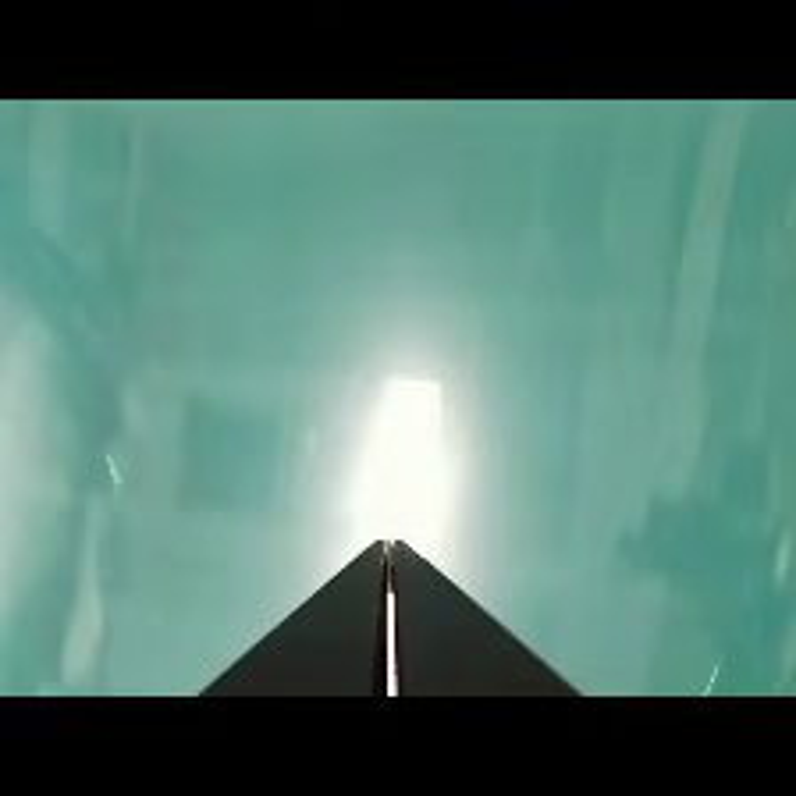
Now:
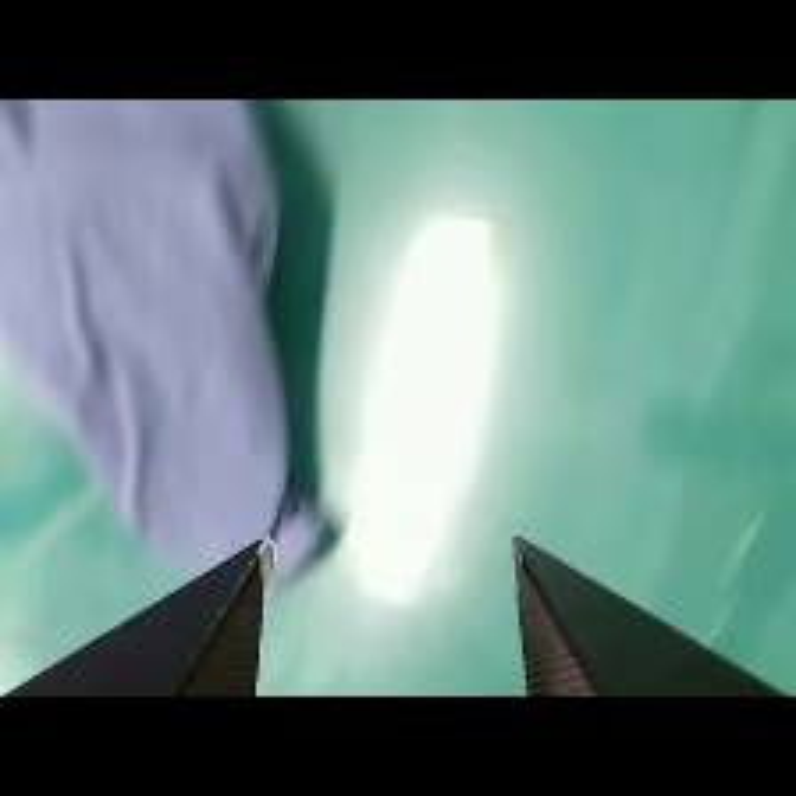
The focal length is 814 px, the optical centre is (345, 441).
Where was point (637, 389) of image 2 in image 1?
[530, 586]
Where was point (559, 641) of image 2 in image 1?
on the gripper
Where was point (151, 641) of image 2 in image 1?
on the gripper
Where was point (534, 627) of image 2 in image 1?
on the gripper
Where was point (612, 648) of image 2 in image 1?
on the gripper
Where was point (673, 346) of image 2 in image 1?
[555, 545]
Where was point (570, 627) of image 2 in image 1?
on the gripper
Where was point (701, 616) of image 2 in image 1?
out of view
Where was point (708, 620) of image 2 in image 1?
out of view
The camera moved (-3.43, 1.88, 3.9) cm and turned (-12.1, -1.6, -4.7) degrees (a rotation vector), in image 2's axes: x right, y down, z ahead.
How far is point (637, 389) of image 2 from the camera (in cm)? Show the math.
Same point in image 1: (530, 586)
Lens distortion: small
With the camera's turn undone = (530, 586) rotated by (12.1, 1.6, 4.7) degrees = (545, 429)
Parallax in x = 545 - 637 = -92 px
Pixels from centre = 545 - 345 = 200 px
Depth = (focal length × move right - pixels from centre × move ahead) / parallax = (814 × (-3.43) - 200 × 3.9) / (-92) = (-2792.02 - 780) / (-92) = -3572.02 / (-92) = 38.8 cm
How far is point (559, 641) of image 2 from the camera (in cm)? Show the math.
Same point in image 1: it moves with the camera, so can't triangulate
Depth by eye ≈ 13.6 cm
